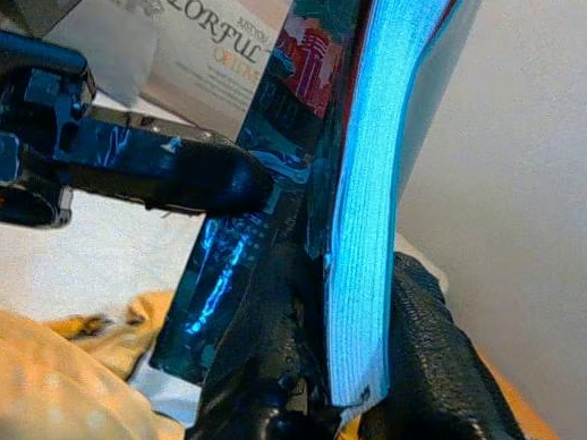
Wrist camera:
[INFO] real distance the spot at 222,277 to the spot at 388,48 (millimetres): 113
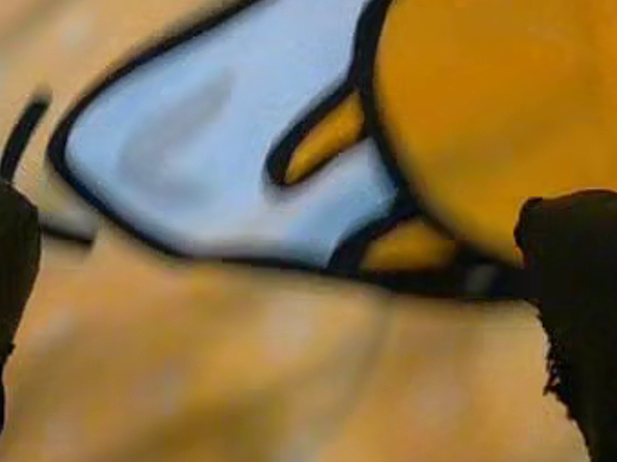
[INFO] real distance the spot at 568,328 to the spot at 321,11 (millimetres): 102
